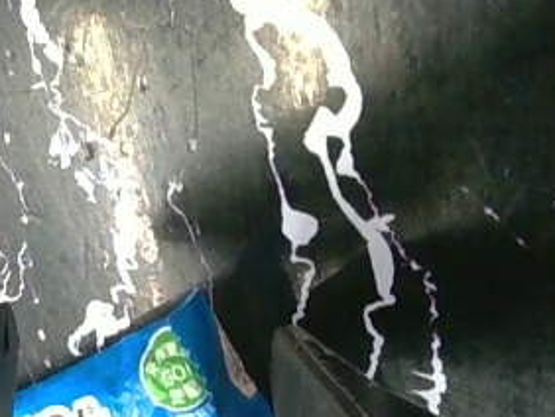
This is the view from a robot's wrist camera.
- Tell me: the spot at pixel <412, 166> or the spot at pixel <233, 327>, which is nearer the camera?
- the spot at pixel <412, 166>
- Tell me: the spot at pixel <32, 93> or the spot at pixel <526, 372>, which is nearer the camera?
- the spot at pixel <526, 372>
- Tell me: the table at <99, 54> or the spot at pixel <325, 353>, which is nearer the camera?
- the spot at pixel <325, 353>
- From the camera, how far is the spot at pixel <264, 250>?
- 14.7 cm
